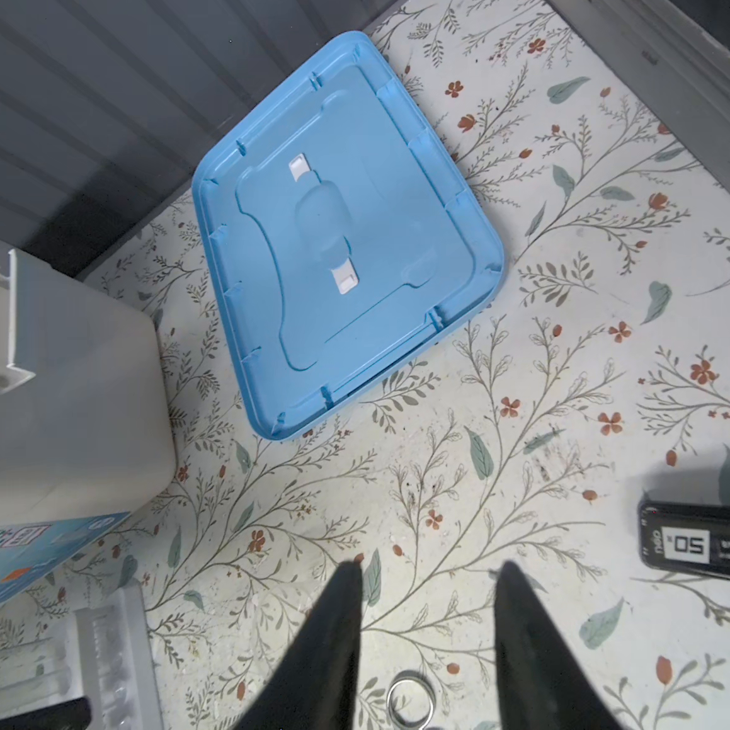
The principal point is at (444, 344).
1. Express the blue lid's location in a fingertip-centered frame whose axes match the camera (x right, y down, z forward). Units: inches.
[-2.4, -4.9, 10.7]
